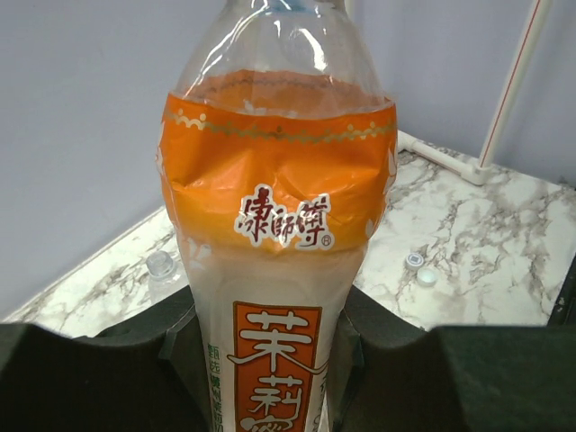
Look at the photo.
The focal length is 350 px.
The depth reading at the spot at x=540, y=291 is 55.7 cm.
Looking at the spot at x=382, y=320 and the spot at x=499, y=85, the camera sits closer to the spot at x=382, y=320.
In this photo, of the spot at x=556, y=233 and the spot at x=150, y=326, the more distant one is the spot at x=556, y=233.
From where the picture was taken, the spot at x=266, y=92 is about 7.6 cm away.
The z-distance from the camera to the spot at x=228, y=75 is 7.6 cm.
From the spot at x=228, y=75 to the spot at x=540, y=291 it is 64.9 cm.
